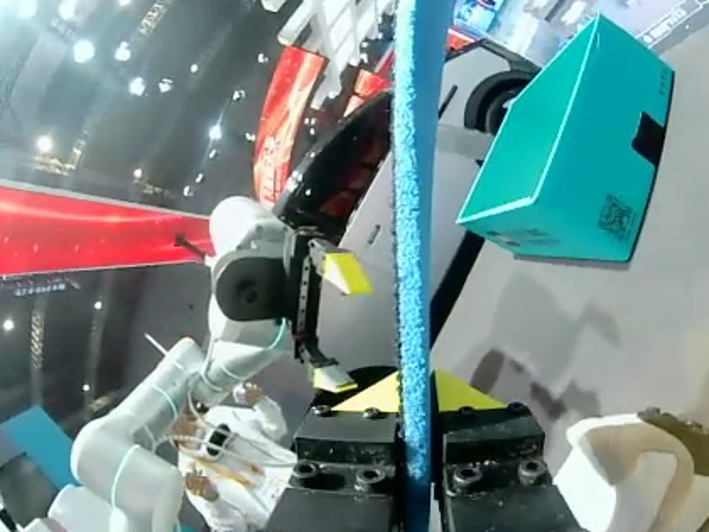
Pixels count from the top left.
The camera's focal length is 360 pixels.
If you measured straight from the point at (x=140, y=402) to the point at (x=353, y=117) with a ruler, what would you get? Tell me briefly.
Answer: The point at (x=140, y=402) and the point at (x=353, y=117) sit about 246.2 cm from each other.
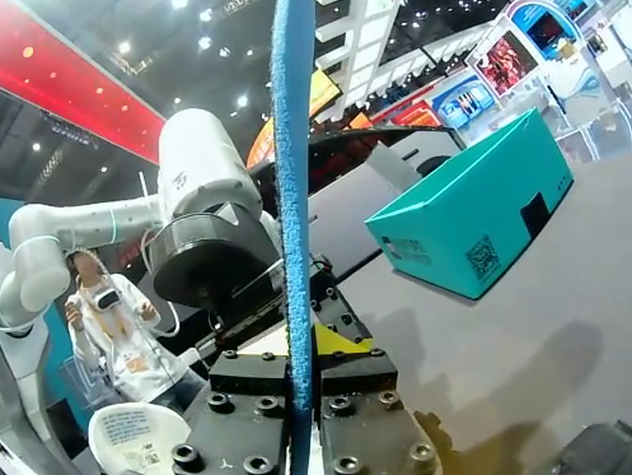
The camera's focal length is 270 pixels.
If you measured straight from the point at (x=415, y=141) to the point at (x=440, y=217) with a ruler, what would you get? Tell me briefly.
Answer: The point at (x=415, y=141) and the point at (x=440, y=217) sit about 266.2 cm from each other.
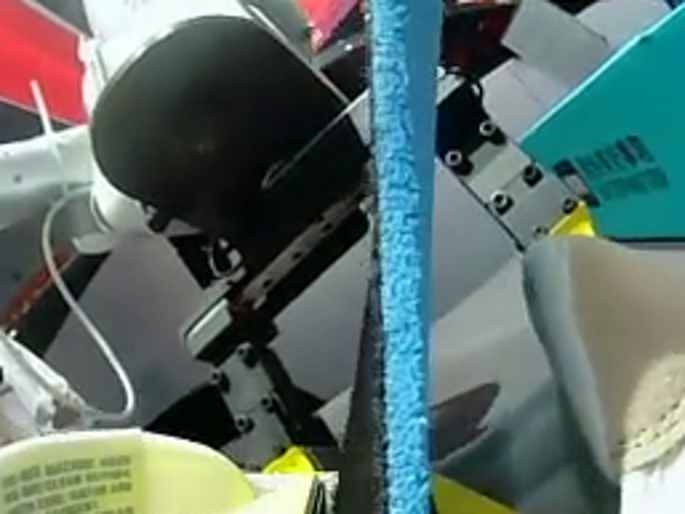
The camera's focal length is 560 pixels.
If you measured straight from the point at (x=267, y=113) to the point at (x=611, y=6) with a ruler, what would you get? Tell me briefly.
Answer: The point at (x=267, y=113) and the point at (x=611, y=6) sit about 292.2 cm from each other.
